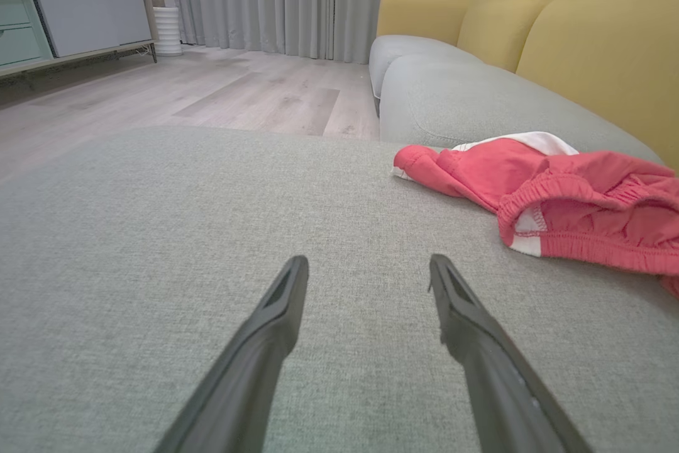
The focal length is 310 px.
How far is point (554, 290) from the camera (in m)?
0.190
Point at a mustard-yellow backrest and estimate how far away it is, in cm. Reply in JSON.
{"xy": [659, 61], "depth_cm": 70.7}
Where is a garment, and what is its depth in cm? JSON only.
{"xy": [597, 206], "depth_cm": 19.5}
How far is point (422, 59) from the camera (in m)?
1.212
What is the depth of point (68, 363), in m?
0.132
